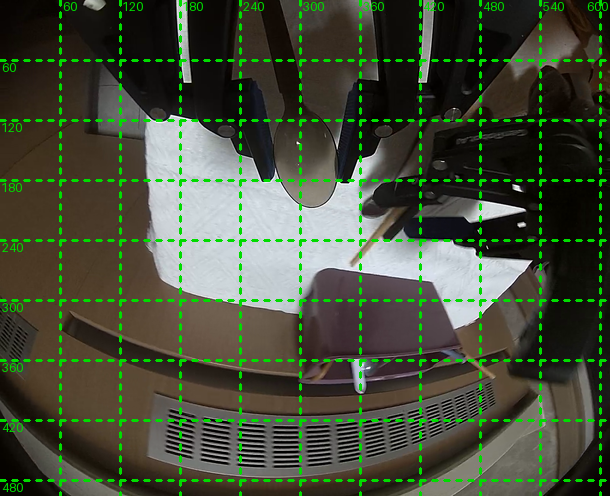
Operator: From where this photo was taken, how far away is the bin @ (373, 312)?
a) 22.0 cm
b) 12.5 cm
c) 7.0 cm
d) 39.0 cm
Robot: a
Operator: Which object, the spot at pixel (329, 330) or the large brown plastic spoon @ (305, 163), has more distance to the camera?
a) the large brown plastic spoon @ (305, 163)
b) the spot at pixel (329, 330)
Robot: b
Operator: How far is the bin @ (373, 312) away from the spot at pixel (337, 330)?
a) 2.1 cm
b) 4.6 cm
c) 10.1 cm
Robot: b
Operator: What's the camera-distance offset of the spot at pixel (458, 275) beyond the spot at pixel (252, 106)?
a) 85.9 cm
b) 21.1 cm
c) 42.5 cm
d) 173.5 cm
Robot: b
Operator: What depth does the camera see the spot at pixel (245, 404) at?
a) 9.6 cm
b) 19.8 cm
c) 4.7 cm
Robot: b
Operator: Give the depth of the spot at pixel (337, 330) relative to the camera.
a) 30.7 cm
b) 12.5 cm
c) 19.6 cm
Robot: c
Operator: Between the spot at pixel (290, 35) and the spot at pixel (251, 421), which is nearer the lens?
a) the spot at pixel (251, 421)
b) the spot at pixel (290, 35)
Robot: b
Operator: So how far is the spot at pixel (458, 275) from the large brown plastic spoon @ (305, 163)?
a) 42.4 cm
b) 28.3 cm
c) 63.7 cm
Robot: b
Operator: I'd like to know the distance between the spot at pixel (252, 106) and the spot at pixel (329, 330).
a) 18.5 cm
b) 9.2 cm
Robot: a
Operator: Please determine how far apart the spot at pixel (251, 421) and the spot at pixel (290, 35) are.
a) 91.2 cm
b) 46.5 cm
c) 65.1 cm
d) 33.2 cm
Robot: d
